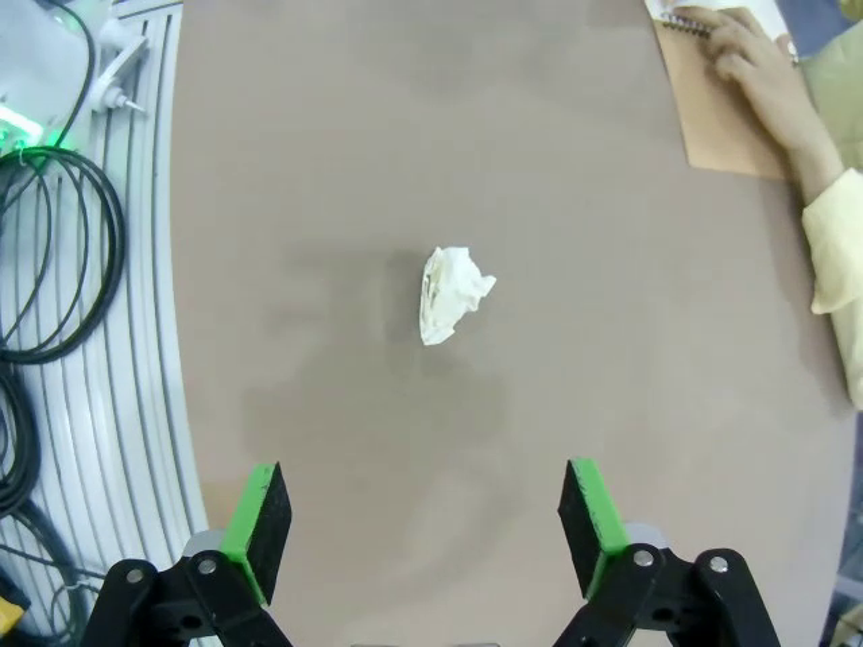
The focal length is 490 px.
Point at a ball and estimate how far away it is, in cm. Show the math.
Pixel: (452, 294)
Opposite edges: (424, 274), (465, 315)
Apparent size = sqrt((465 - 424)^2 + (315 - 274)^2) = 58 px
True size: about 3.4 cm
Distance from the camera = focal length * true size / apparent size = 490 * 3.4 / 58 = 28.7 cm
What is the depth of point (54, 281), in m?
0.382
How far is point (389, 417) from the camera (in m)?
0.295
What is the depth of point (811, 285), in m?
0.351
